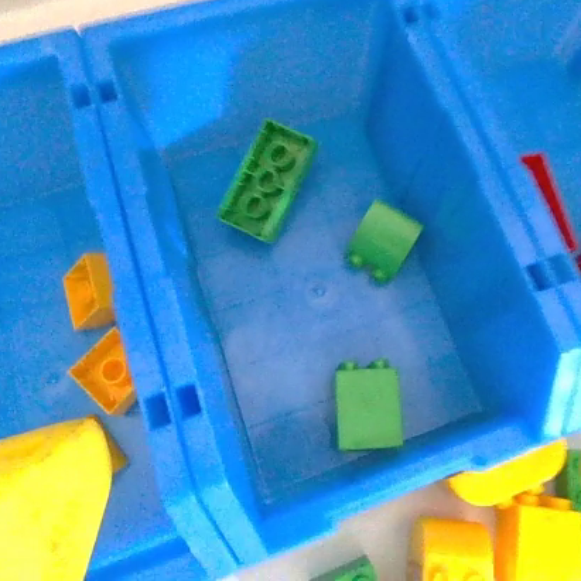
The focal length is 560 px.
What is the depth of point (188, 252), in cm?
31.5
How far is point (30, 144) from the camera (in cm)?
28.7
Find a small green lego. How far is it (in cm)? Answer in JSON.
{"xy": [368, 393], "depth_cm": 27.6}
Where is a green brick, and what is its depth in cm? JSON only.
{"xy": [267, 181], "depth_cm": 32.3}
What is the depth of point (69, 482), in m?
0.082
